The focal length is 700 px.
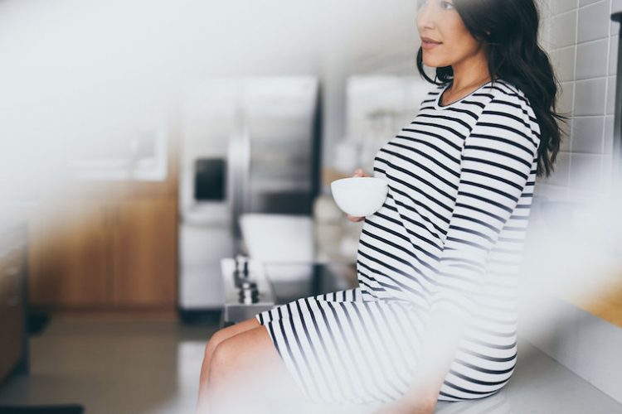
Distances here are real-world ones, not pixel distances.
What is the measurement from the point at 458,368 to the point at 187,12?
3967 millimetres

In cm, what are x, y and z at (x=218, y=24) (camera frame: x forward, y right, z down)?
(468, -62, -123)

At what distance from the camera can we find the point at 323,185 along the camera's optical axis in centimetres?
462

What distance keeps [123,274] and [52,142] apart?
1.00 m

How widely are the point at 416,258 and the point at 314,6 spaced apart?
12.2ft

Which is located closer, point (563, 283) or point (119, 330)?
point (563, 283)

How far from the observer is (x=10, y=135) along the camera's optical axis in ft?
15.0

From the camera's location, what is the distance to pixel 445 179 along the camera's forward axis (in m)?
1.16

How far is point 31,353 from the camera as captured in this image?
381 centimetres

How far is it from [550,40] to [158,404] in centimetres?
226

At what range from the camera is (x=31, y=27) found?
4.63 metres

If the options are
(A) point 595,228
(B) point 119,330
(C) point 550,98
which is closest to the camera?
(C) point 550,98

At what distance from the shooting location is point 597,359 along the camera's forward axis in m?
1.38

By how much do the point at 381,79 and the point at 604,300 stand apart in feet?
7.28

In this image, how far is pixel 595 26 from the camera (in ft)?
4.84

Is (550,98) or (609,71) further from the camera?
(609,71)

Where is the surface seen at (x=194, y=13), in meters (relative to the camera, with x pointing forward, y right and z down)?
(4.70, -0.78, -1.30)

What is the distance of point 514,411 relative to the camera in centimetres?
121

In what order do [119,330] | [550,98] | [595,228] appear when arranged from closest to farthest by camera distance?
[550,98]
[595,228]
[119,330]

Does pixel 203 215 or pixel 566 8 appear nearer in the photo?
pixel 566 8

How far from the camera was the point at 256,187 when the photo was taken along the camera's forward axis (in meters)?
4.60

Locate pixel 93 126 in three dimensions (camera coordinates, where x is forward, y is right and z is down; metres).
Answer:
(4.62, -1.44, -0.54)

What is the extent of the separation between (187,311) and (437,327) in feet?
12.1
